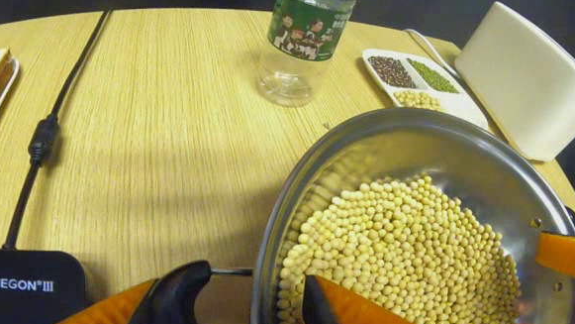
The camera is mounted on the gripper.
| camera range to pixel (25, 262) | 11.6 cm |
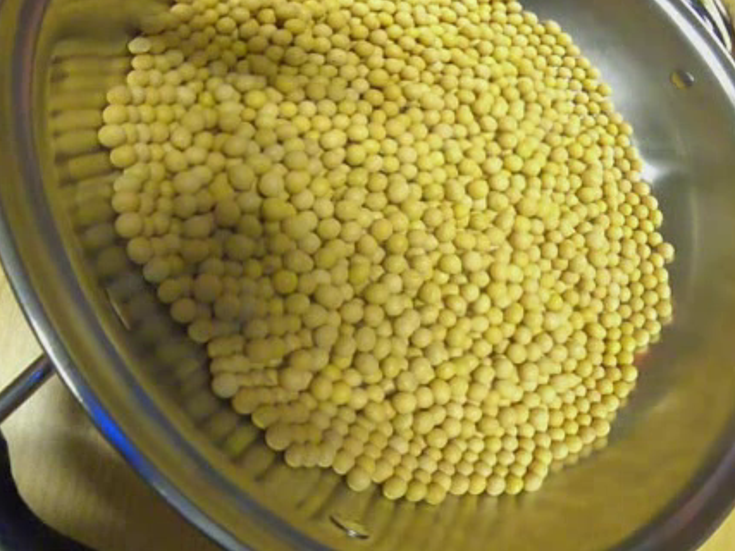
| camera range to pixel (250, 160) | 14.9 cm |
